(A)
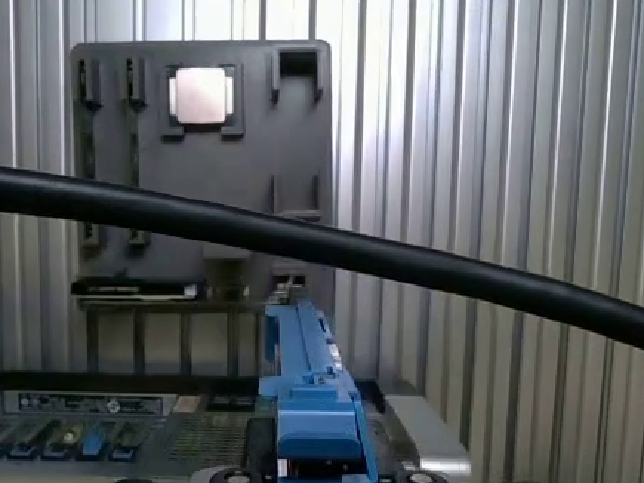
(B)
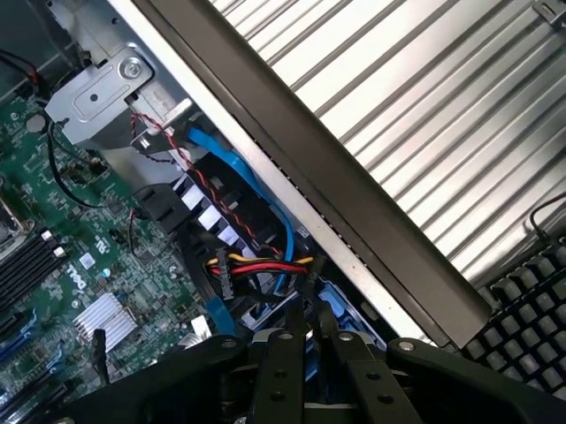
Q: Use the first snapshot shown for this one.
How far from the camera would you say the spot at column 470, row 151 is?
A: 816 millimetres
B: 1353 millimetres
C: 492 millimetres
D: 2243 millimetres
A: C
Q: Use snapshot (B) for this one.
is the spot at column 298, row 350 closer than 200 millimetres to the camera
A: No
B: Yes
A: B
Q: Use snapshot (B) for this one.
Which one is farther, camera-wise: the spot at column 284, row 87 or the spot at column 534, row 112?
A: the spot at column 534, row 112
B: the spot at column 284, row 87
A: A
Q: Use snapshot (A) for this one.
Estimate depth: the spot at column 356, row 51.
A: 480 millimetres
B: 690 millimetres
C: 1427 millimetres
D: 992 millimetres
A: A
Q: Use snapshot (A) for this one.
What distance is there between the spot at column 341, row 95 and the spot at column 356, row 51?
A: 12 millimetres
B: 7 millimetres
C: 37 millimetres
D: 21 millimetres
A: C
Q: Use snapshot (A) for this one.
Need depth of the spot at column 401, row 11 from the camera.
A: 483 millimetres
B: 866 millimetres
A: A
